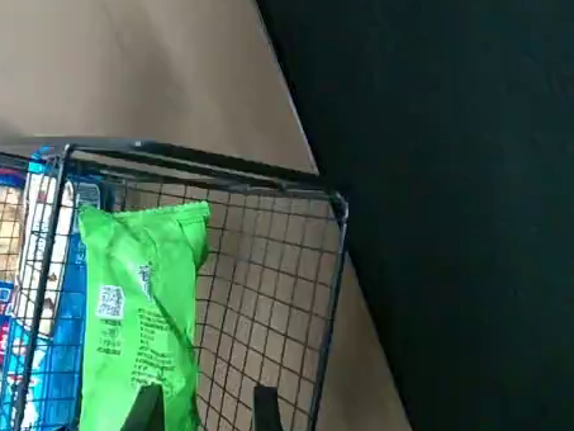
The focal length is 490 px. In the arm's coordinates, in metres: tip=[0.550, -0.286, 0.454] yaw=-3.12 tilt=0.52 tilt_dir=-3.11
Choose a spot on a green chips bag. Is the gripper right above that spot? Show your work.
Green chips bag: at (142, 322)
Spot straight below the gripper: (184, 384)
Offset right in the picture ≈ -0.012 m
Offset up in the picture ≈ 0.022 m
Picture right, in the arm's axes = (cos(yaw), sin(yaw)) = (cos(-3.12), sin(-3.12)) = (-1.000, -0.022)
Picture up, in the arm's axes = (-sin(yaw), cos(yaw)) = (0.022, -1.000)
Move = offset right · picture right + offset up · picture up = -0.012 · (-1.000, -0.022) + 0.022 · (0.022, -1.000) = (0.012, -0.022) m
New position = tip + move = (0.550, -0.286) + (0.012, -0.022) = (0.562, -0.308) m
Distance to move = √(0.012² + (-0.022)²) = 0.025 m
Lined up (within 0.02 m)? 0.025 ≥ 0.02, so no
